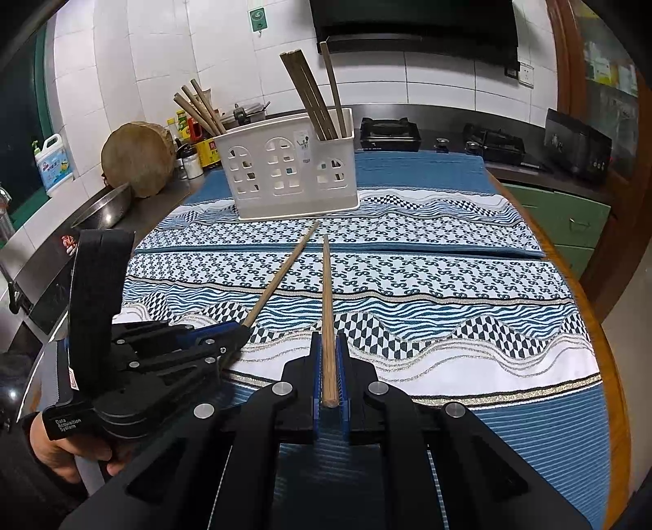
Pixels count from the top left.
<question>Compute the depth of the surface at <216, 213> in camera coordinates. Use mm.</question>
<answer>approximately 425 mm</answer>
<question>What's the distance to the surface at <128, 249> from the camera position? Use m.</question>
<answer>approximately 0.09 m</answer>
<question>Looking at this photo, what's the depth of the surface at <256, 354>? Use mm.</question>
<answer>approximately 204 mm</answer>
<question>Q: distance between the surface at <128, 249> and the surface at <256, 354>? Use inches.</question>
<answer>approximately 6 in</answer>
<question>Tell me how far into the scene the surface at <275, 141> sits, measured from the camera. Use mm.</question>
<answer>approximately 286 mm</answer>
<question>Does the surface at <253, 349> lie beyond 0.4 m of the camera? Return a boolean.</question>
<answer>false</answer>
